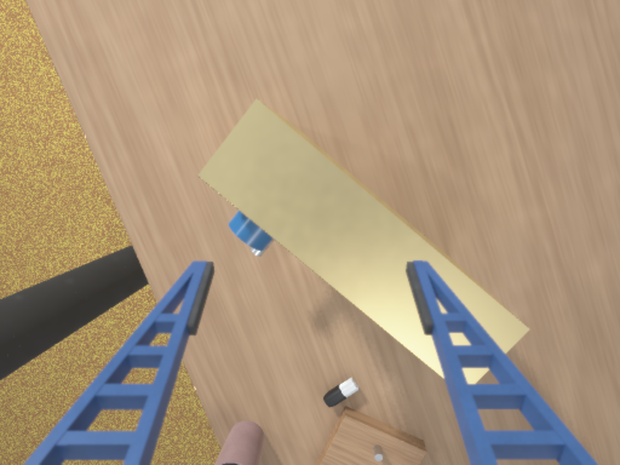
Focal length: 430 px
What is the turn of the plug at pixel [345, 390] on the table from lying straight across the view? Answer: 37°
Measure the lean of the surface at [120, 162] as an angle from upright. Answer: 90°
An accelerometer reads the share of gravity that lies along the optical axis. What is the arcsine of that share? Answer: 79°
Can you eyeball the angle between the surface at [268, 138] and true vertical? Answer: 90°
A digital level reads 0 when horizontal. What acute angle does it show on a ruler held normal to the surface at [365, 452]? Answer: 90°
